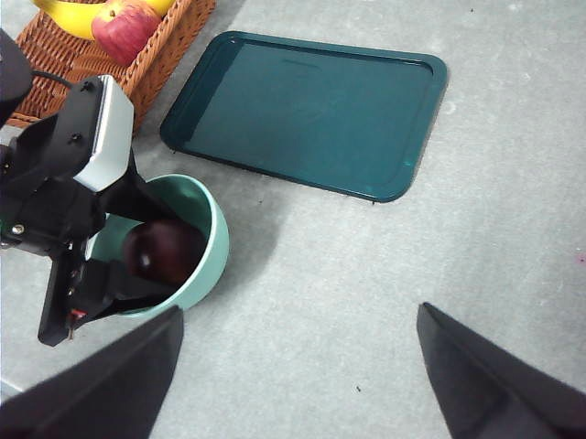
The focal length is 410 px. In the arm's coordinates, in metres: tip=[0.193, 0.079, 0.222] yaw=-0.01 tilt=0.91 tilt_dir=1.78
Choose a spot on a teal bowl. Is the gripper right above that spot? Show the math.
Teal bowl: pixel (186, 196)
Spot straight below the gripper: (374, 395)
Offset right in the image ≈ -0.135 m
Offset up in the image ≈ 0.149 m
Image right, in the arm's axes = (cos(yaw), sin(yaw)) = (cos(-0.01), sin(-0.01)) = (1.000, -0.010)
Image up, in the arm's axes = (-sin(yaw), cos(yaw)) = (0.010, 1.000)
Move = offset right × image right + offset up × image up = -0.135 × (1.000, -0.010) + 0.149 × (0.010, 1.000) = (-0.134, 0.150) m
New position = tip + move = (0.193, 0.079) + (-0.134, 0.150) = (0.059, 0.229) m
Distance to move = √((-0.134)² + 0.150²) = 0.201 m
Lined up (within 0.02 m)? 0.201 ≥ 0.02, so no
